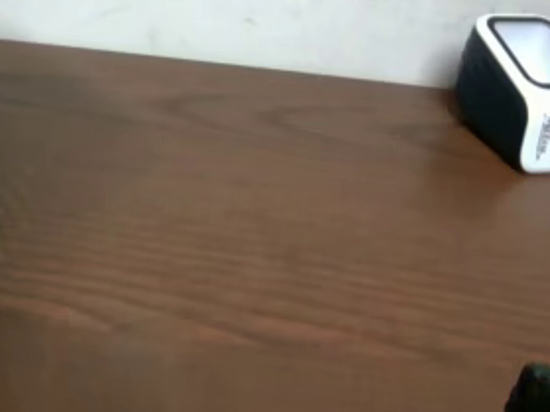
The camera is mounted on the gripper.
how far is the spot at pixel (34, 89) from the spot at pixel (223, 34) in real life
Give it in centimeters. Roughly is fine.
18 cm.
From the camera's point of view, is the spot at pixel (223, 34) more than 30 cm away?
Yes.
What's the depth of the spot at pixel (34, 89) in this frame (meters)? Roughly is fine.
0.51 m.
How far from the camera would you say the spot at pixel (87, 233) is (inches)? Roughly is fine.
15 in.
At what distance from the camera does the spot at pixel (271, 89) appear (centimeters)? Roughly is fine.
58 cm.
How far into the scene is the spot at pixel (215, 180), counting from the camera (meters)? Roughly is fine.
0.44 m.
